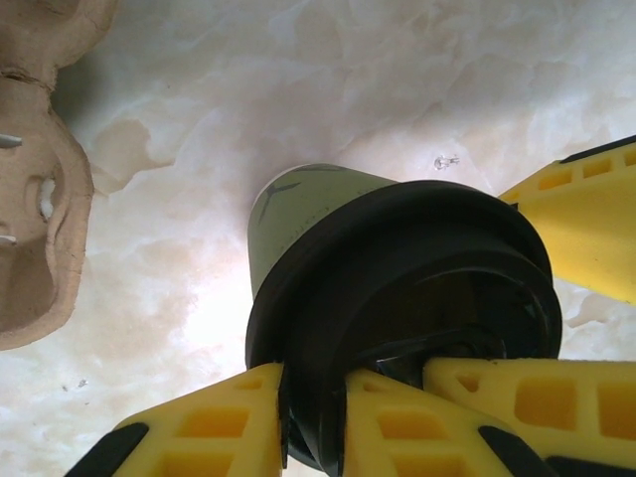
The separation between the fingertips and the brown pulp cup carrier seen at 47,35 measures 13.5 centimeters.
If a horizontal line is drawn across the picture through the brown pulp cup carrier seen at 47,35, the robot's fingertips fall below it.
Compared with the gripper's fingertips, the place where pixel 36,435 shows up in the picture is lower.
